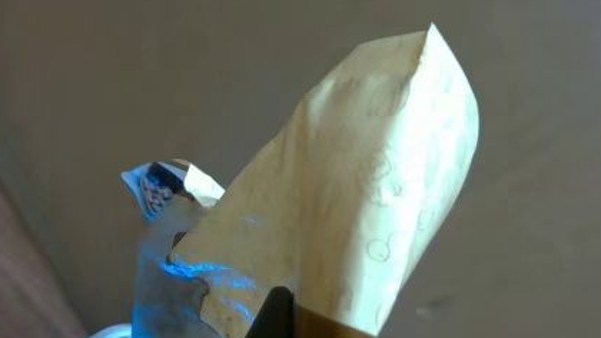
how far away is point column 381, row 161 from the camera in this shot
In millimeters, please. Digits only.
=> 73
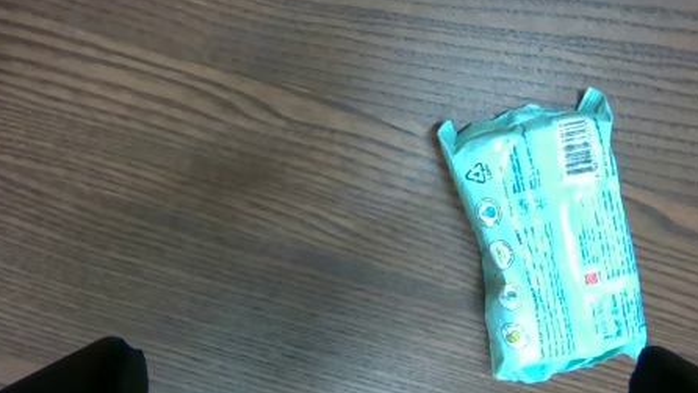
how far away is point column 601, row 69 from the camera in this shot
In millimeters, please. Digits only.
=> 234
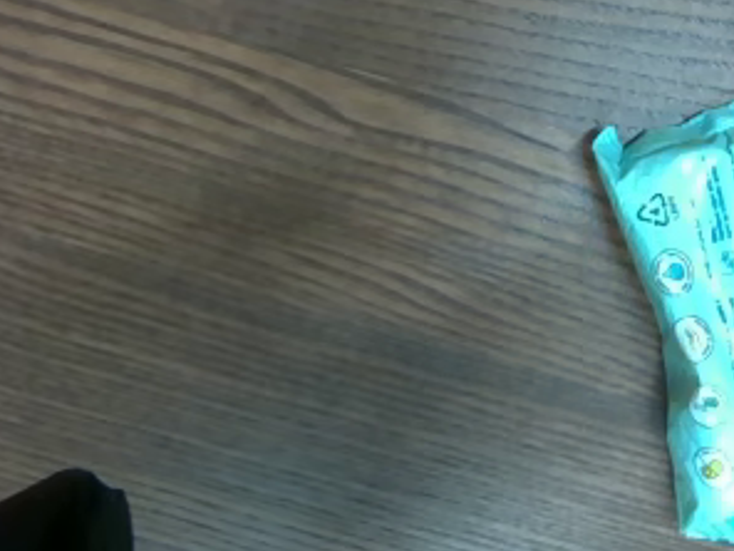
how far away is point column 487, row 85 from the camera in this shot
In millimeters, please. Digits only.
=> 235
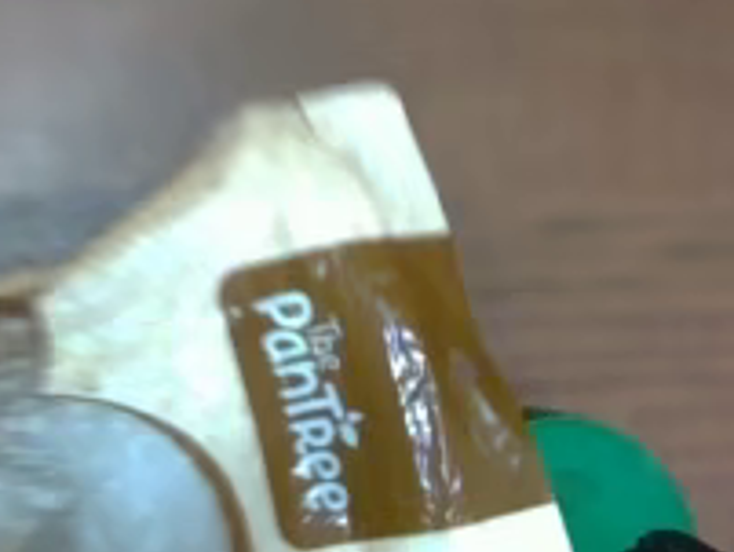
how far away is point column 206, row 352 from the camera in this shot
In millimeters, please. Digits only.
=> 298
